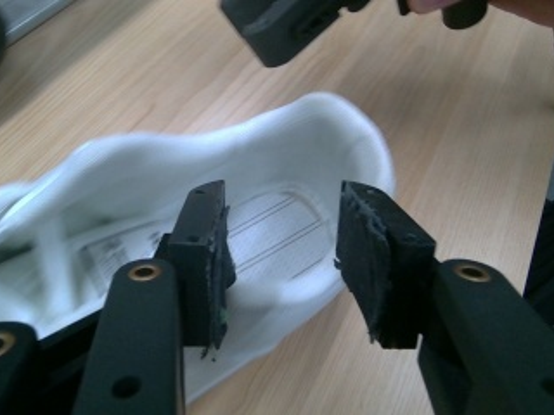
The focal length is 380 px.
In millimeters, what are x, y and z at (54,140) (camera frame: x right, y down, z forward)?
(-133, -40, 212)

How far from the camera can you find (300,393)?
18.3cm

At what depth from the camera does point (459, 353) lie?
0.208 feet

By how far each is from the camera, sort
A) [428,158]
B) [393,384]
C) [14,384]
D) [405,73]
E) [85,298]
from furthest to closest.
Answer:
1. [405,73]
2. [428,158]
3. [393,384]
4. [85,298]
5. [14,384]

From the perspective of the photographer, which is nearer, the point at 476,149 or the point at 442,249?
the point at 442,249

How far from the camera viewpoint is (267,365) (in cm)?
18.5

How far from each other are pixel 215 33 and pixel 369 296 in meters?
0.251

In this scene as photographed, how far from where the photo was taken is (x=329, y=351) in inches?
7.67

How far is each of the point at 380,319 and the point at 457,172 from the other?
0.215 m

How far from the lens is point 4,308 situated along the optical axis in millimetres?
158

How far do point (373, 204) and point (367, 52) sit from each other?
0.803 ft

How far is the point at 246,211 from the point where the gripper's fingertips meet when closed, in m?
0.099

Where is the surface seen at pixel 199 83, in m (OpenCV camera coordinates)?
(-0.053, -0.085, 0.253)

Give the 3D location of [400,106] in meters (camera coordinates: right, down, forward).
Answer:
(0.090, -0.074, 0.283)

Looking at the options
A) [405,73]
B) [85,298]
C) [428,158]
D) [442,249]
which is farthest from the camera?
[405,73]

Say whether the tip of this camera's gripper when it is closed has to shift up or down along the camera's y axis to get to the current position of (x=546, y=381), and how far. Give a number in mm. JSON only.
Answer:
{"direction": "down", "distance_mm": 17}

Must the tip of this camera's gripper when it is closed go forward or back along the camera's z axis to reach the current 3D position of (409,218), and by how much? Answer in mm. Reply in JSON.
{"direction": "back", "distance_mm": 26}

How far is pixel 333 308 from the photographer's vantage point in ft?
0.673

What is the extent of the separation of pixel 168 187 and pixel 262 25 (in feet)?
0.289

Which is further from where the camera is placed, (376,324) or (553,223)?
(553,223)

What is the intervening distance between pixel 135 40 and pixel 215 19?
0.210 ft

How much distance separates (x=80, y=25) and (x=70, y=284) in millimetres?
192

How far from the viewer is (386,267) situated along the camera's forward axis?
0.262 ft

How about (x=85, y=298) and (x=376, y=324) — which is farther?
(x=85, y=298)

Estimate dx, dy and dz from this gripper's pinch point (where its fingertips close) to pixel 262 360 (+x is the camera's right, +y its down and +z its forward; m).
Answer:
(-0.008, 0.070, 0.073)

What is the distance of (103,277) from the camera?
18.1 centimetres

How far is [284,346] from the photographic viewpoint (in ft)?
0.626
